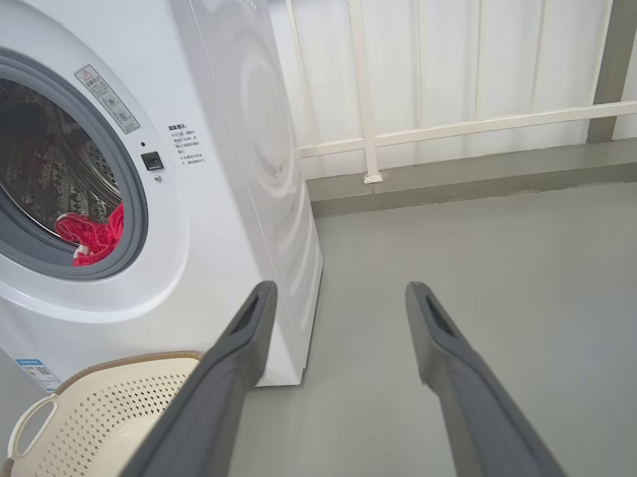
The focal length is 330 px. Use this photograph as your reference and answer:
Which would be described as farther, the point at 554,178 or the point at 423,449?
the point at 554,178

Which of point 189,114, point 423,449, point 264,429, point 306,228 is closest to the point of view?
point 189,114

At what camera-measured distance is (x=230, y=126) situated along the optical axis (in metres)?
0.418

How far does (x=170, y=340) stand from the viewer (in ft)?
1.834

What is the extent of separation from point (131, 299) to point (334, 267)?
0.512 metres

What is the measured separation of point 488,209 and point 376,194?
0.364 m

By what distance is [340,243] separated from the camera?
3.349 ft

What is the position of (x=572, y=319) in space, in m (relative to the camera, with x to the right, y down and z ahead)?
(0.482, 0.155, 0.598)

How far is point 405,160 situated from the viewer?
50.51 inches

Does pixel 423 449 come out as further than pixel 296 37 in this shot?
No

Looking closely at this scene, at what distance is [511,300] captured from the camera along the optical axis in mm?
675

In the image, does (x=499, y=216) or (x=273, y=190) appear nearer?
(x=273, y=190)

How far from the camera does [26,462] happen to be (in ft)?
1.523

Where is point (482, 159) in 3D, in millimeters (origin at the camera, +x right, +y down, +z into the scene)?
(614, -296, 1205)

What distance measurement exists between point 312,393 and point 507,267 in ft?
1.757

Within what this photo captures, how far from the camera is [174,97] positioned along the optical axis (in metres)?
0.352

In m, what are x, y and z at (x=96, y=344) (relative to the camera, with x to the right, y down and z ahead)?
(-0.394, 0.189, 0.584)

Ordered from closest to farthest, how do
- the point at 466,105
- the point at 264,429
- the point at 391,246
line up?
the point at 264,429 → the point at 391,246 → the point at 466,105

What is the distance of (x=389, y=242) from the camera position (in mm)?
968

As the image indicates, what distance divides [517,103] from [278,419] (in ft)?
3.885

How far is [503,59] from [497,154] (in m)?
0.337

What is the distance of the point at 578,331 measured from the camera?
1.881 ft

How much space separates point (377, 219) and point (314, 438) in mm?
726
